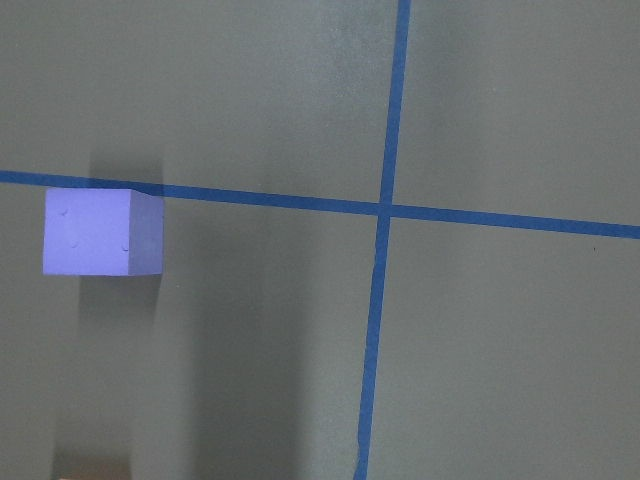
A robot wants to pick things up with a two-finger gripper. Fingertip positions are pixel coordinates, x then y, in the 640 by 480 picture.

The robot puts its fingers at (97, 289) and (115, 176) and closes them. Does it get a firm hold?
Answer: Yes

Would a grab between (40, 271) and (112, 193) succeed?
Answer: No

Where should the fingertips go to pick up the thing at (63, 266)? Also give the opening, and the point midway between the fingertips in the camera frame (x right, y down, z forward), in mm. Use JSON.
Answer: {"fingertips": [[94, 180], [128, 287]], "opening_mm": 85, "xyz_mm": [-158, -4, 349]}

